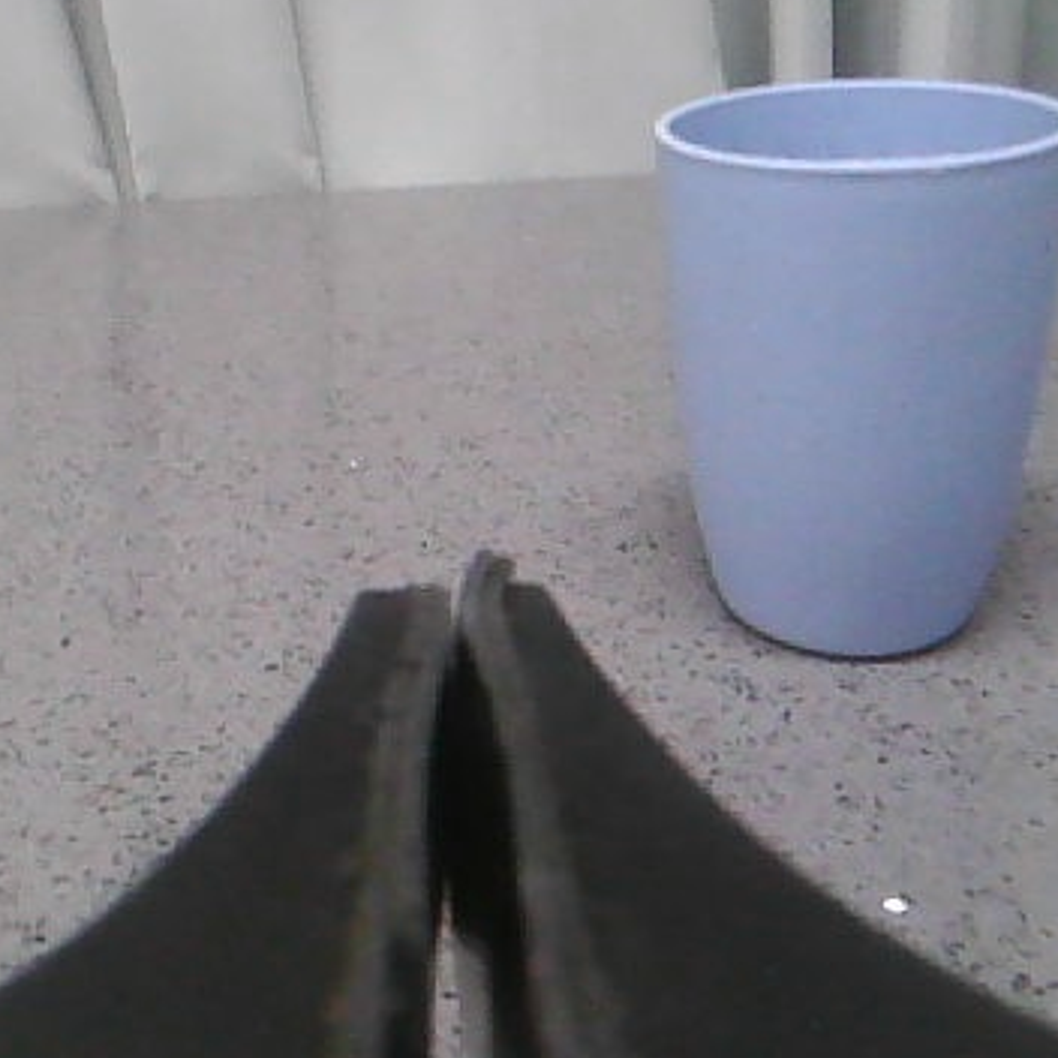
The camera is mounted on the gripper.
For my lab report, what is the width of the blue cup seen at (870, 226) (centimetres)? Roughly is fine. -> about 7 cm
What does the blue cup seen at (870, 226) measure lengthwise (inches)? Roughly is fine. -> about 5 in
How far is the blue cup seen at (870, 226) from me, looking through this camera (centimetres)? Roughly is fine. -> about 25 cm
